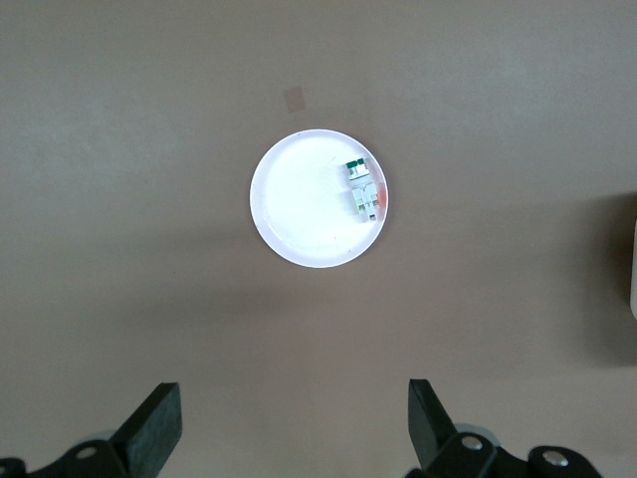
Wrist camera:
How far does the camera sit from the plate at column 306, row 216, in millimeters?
534
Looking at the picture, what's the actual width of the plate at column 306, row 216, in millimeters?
183
